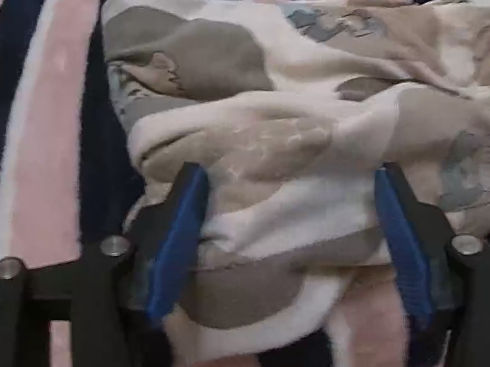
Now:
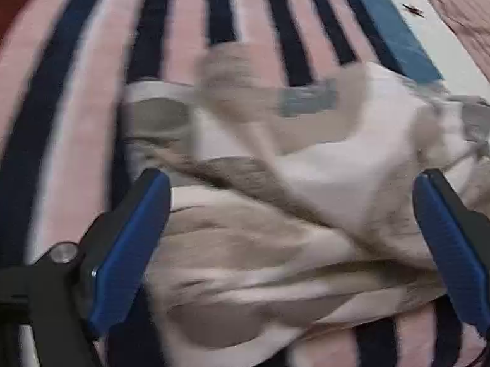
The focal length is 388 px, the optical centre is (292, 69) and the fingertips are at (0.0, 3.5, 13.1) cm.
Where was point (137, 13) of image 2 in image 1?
out of view
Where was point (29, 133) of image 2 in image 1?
out of view
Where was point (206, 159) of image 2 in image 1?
[201, 81]
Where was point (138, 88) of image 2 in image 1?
[114, 2]
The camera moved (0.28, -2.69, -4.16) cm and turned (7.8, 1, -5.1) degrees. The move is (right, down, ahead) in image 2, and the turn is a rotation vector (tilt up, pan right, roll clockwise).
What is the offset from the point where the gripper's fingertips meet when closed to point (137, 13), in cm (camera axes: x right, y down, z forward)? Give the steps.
Same point in image 1: out of view, so can't triangulate
Estimated depth ≈ 32.7 cm
Right of the camera ≈ -13.9 cm
Down from the camera ≈ -5.1 cm
Offset = (right, down, depth) − fingertips = (-13.9, -5.1, 32.7) − (0.0, 3.5, 13.1) = (-13.9, -8.6, 19.6) cm
Between the fingers? no
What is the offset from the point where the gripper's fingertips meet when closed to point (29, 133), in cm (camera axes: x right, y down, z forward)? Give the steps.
Same point in image 1: out of view, so can't triangulate
Estimated depth ≈ 19.7 cm
Right of the camera ≈ -16.2 cm
Down from the camera ≈ 3.9 cm
Offset = (right, down, depth) − fingertips = (-16.2, 3.9, 19.7) − (0.0, 3.5, 13.1) = (-16.2, 0.4, 6.6) cm
Between the fingers? no
